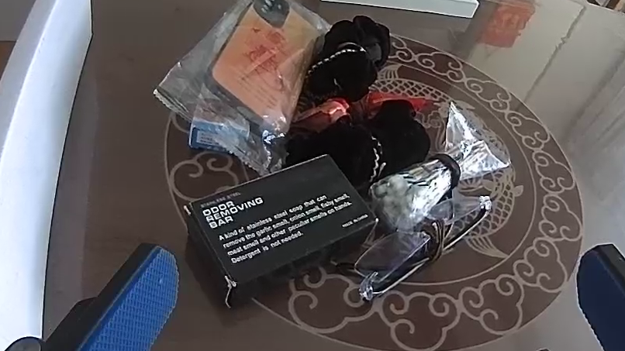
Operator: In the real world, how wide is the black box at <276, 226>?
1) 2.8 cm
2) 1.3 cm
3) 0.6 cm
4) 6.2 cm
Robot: 4
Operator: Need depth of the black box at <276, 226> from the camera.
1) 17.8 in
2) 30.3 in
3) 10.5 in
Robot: 3
